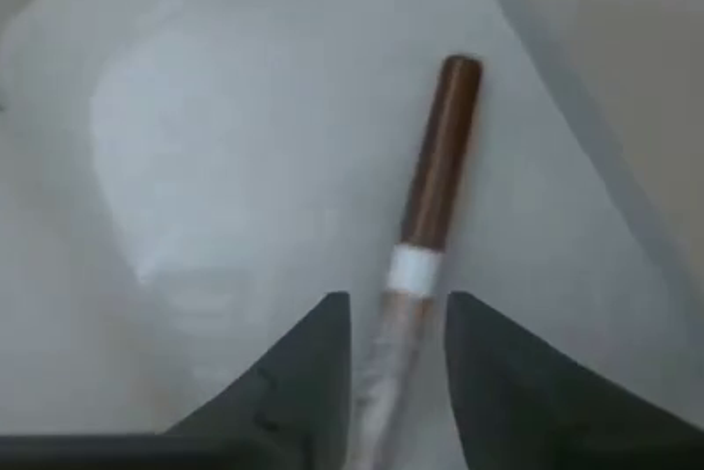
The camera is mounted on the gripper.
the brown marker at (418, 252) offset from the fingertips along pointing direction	1.0 in
